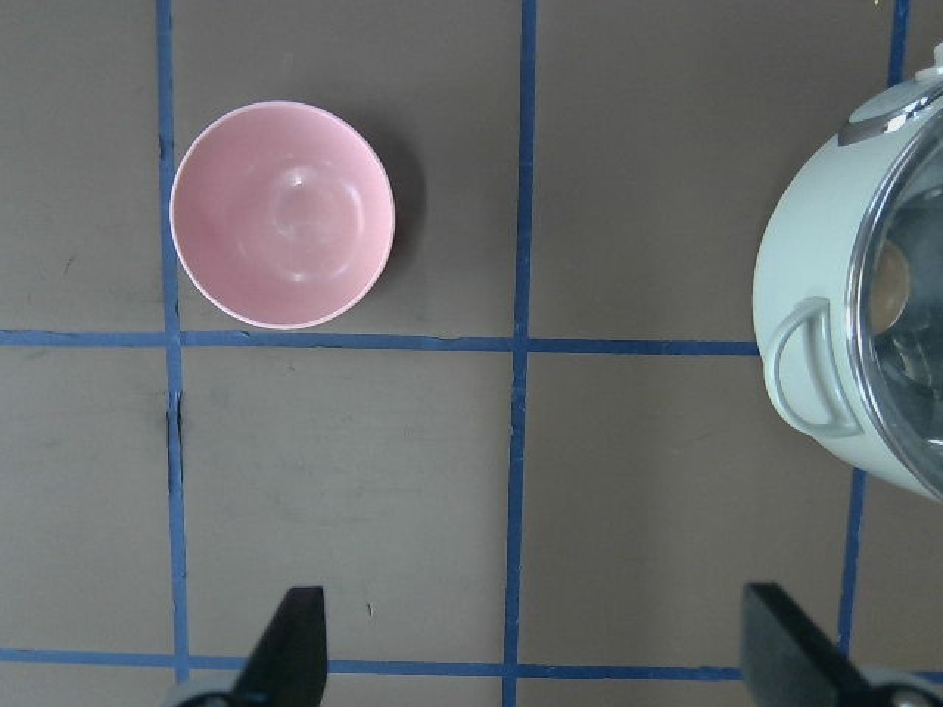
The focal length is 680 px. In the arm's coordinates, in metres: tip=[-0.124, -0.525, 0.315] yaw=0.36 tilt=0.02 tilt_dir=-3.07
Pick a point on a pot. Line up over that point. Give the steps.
Pot: at (849, 261)
Going straight down, the gripper lands at: (501, 393)
Error right in the image ≈ 0.174 m
Error up in the image ≈ 0.085 m
Image right, in the arm's axes = (cos(yaw), sin(yaw)) = (cos(0.36), sin(0.36)) = (0.936, 0.352)
Image up, in the arm's axes = (-sin(yaw), cos(yaw)) = (-0.352, 0.936)
Move = error right × image right + error up × image up = 0.174 × (0.936, 0.352) + 0.085 × (-0.352, 0.936) = (0.133, 0.141) m
Target = tip + move = (-0.124, -0.525) + (0.133, 0.141) = (0.009, -0.384) m
Distance to move = √(0.133² + 0.141²) = 0.194 m
Lined up already (within 0.02 m)? 0.194 ≥ 0.02, so no
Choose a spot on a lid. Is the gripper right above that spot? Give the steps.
Lid: at (895, 286)
Going straight down, the gripper lands at: (501, 393)
Error right in the image ≈ 0.237 m
Error up in the image ≈ 0.071 m
Image right, in the arm's axes = (cos(yaw), sin(yaw)) = (cos(0.36), sin(0.36)) = (0.936, 0.352)
Image up, in the arm's axes = (-sin(yaw), cos(yaw)) = (-0.352, 0.936)
Move = error right × image right + error up × image up = 0.237 × (0.936, 0.352) + 0.071 × (-0.352, 0.936) = (0.197, 0.150) m
Target = tip + move = (-0.124, -0.525) + (0.197, 0.150) = (0.073, -0.375) m
Distance to move = √(0.197² + 0.150²) = 0.248 m
Lined up (within 0.02 m)? 0.248 ≥ 0.02, so no
